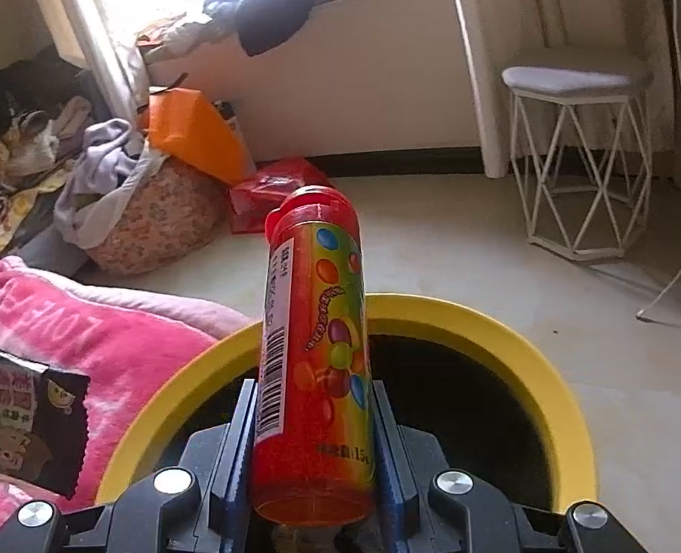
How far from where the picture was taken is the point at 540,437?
204 millimetres

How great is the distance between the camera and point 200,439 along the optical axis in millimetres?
91

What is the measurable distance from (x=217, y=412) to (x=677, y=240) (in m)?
1.135

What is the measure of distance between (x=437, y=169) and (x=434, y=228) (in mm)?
319

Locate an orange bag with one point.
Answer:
(198, 136)

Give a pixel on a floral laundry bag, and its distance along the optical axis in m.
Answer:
[153,218], 1.465 m

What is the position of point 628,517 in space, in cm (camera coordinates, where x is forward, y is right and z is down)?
(52.6, 45.1, 36.6)

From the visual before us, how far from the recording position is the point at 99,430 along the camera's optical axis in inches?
12.03

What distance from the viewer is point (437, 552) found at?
0.064 m

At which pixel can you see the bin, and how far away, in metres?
(555, 383), 0.207 metres

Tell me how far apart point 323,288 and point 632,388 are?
82.1 centimetres

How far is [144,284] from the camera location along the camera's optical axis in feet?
4.951

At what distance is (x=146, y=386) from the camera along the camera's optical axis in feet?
1.096

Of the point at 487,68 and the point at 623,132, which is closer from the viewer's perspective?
the point at 623,132

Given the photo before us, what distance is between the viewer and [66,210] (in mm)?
1422

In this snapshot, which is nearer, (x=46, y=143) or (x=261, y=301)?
(x=261, y=301)

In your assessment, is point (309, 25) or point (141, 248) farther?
point (141, 248)

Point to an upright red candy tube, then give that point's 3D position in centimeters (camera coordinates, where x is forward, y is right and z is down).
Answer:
[316, 344], at (10.0, -0.5, 1.5)

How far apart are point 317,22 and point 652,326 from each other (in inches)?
49.93

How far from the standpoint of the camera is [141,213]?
4.721 feet

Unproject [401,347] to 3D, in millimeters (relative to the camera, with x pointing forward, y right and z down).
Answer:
(293, 40, 46)
